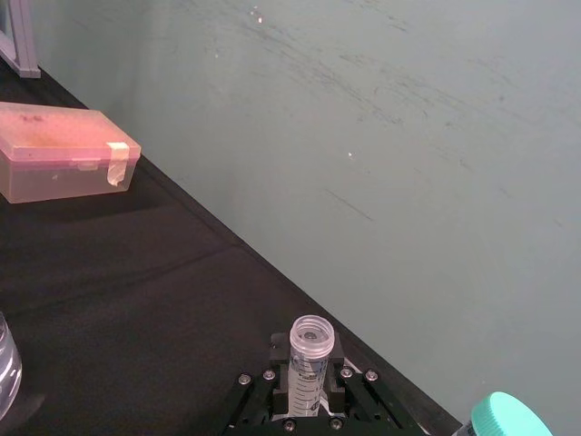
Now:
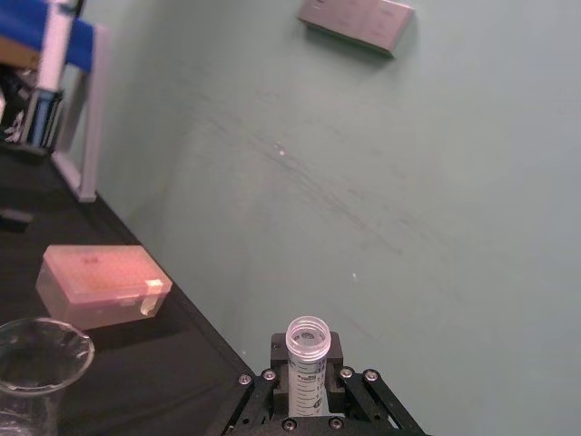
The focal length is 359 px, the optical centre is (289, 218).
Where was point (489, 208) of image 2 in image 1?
[504, 56]
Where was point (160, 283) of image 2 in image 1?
[126, 147]
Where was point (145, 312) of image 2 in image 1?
[114, 183]
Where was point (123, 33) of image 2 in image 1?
out of view
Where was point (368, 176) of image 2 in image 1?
[362, 36]
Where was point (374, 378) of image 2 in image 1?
on the gripper
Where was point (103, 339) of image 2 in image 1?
[65, 210]
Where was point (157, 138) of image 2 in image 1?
[114, 22]
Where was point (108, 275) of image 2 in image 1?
[58, 135]
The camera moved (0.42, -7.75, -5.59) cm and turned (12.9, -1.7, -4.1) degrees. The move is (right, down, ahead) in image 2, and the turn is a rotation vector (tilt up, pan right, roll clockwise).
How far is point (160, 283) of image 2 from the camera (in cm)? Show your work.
Same point in image 1: (126, 147)
Lens distortion: small
With the camera's turn undone = (126, 147) rotated by (-12.9, 1.7, 4.1) degrees = (145, 218)
Disparity in y = 218 - 283 = -65 px
Pixels from centre = 218 - 218 = 0 px
Depth = (focal length * move down - pixels from centre * move ahead) / disparity = (359 * (-7.75) - 0 * (-5.59)) / (-65) = (-2782.25 - 0) / (-65) = -2782.25 / (-65) = 42.8 cm
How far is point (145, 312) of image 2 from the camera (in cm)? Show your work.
Same point in image 1: (114, 183)
Lens distortion: small
With the camera's turn undone = (114, 183) rotated by (-12.9, 1.7, 4.1) degrees = (127, 252)
Disparity in y = 252 - 312 = -60 px
Pixels from centre = 252 - 218 = 34 px
Depth = (focal length * move down - pixels from centre * move ahead) / disparity = (359 * (-7.75) - 34 * (-5.59)) / (-60) = (-2782.25 - (-190.06)) / (-60) = -2592.19 / (-60) = 43.2 cm
